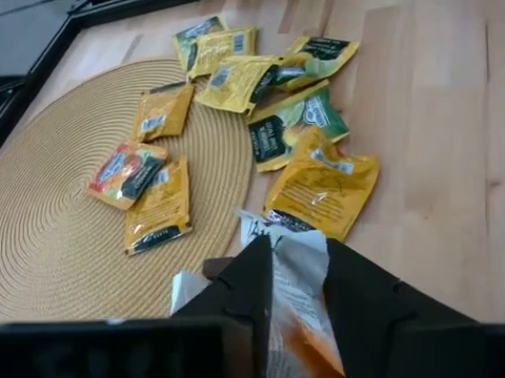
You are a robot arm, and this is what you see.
Q: lateral offset of the yellow sachet at [325, 183] from the end effector's fingertips. Answer in centimeters. No need to be exact. Answer in a sentence.
Answer: My estimate is 3 centimeters to the right.
depth of the yellow sachet at [325, 183]
Answer in centimeters. No need to be exact. Answer in a sentence.
Answer: I'd say 23 centimeters.
